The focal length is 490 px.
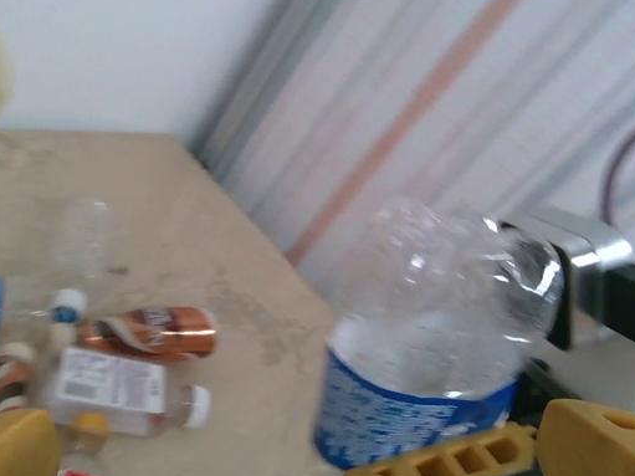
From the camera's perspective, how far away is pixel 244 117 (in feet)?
3.00

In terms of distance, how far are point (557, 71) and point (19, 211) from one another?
717 mm

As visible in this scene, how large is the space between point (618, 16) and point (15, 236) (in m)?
0.78

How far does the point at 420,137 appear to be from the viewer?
2.543 ft

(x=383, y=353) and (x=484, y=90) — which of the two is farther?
(x=484, y=90)

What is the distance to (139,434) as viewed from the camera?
1.437ft

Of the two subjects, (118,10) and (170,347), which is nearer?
(170,347)

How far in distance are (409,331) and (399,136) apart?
675 mm

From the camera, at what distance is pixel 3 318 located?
1.286 feet

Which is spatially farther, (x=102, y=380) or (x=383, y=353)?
(x=102, y=380)

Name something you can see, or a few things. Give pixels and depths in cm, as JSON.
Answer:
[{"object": "brown-orange labelled bottle", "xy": [150, 329], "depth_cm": 47.1}]

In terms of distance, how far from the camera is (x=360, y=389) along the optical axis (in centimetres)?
15.1

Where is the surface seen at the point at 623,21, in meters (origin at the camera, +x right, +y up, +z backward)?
(0.389, 0.275, -0.641)

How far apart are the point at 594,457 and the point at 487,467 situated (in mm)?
81

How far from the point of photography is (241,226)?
2.717 feet

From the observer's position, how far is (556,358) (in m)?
0.19

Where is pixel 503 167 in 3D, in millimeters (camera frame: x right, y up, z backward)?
(272, 103, -726)

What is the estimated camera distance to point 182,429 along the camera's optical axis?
473mm
